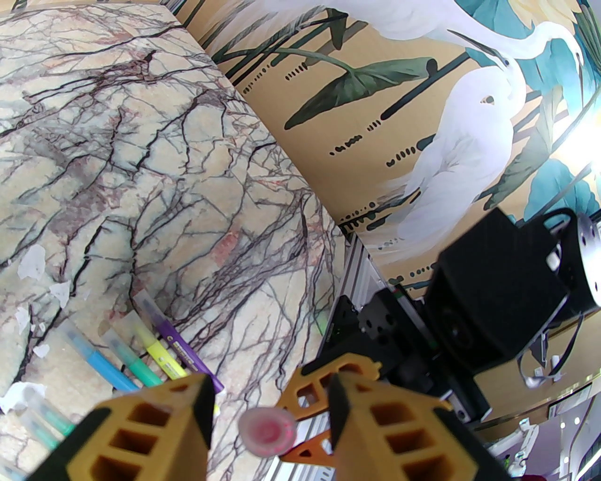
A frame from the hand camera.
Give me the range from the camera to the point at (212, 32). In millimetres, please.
597 millimetres

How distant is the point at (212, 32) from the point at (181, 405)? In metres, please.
0.734 metres

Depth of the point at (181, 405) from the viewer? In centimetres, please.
6.7 centimetres

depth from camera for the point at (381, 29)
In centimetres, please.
49.0 centimetres

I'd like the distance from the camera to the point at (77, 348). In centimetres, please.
19.9 centimetres

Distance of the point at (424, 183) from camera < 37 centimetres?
no

